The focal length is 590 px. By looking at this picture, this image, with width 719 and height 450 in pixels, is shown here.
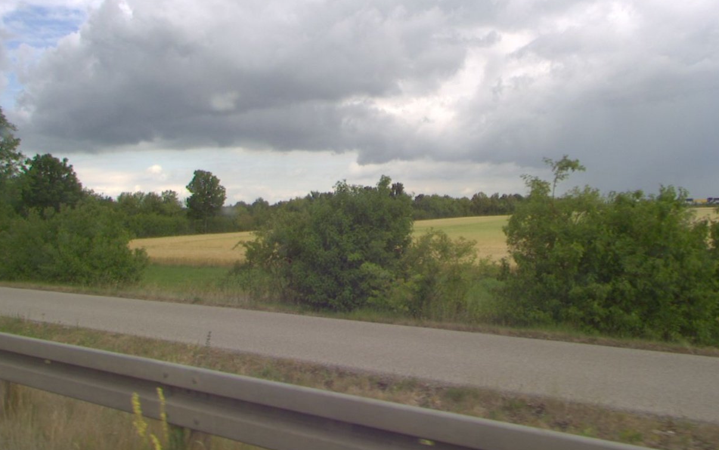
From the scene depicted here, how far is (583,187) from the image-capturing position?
358 inches

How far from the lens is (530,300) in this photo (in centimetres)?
881

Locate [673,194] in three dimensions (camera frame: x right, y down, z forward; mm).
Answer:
(4243, -397, 7834)

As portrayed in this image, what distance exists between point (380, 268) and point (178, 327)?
12.1 ft

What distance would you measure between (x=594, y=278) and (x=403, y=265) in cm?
366

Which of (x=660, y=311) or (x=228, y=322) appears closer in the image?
(x=660, y=311)

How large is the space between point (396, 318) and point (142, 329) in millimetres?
3820

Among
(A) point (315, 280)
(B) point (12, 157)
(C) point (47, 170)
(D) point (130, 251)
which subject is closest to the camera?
(A) point (315, 280)

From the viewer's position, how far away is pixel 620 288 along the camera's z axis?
27.6 ft

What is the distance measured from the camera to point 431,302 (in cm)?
1030

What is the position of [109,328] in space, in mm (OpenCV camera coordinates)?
(-3622, 1442, 8545)

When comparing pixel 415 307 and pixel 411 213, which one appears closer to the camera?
pixel 415 307

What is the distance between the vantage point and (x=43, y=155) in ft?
196

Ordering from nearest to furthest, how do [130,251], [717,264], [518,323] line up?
[717,264], [518,323], [130,251]

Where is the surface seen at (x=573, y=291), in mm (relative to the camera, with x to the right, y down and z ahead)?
(3005, 894, 8170)

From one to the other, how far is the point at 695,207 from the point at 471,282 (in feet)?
11.8

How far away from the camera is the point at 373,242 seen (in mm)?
10642

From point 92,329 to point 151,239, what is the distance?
57713 mm

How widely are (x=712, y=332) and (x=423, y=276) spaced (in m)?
4.46

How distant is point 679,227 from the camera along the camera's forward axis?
809 cm

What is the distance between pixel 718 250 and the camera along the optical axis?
8.23 meters

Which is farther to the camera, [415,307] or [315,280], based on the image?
[315,280]

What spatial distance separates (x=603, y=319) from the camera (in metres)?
8.26
